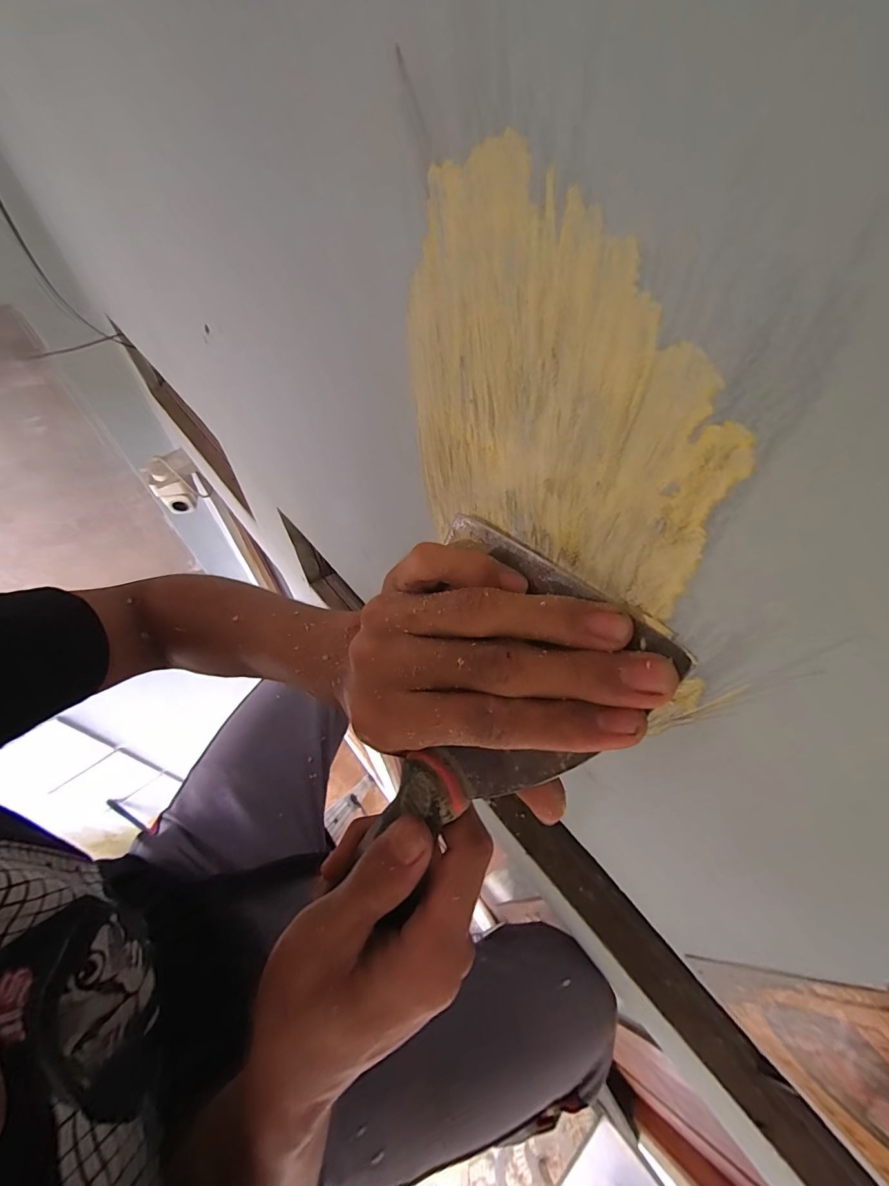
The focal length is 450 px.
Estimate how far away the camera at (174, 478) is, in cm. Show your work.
Edges: (157, 456), (192, 512)
Physical span ≈ 14.6 cm
Span in pixels = √((192 − 157)² + (512 − 456)²) = 66 px
Depth = focal length × physical span ÷ span in pixels = 450 × 14.6 ÷ 66 = 99.5 cm
